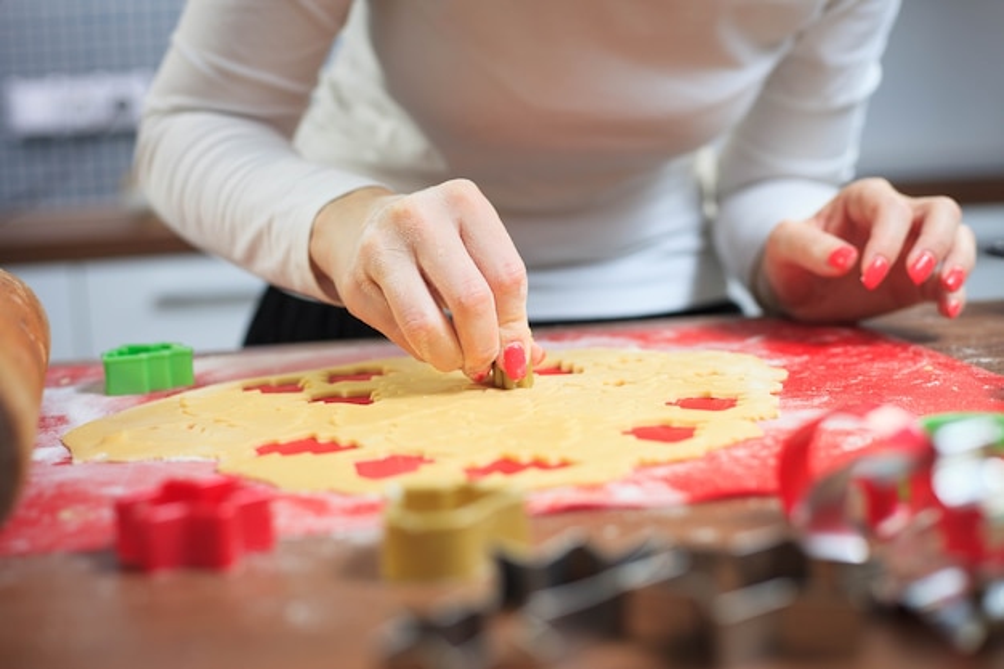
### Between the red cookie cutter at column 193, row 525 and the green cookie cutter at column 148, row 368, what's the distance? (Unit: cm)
approx. 37.4 centimetres

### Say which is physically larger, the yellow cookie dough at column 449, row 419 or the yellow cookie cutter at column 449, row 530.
the yellow cookie dough

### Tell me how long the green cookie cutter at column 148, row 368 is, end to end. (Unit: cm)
approx. 5.3 centimetres

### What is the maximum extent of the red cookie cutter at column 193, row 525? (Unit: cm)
approx. 6.3 centimetres

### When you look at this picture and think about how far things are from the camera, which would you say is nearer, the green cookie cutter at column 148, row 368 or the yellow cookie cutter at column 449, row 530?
the yellow cookie cutter

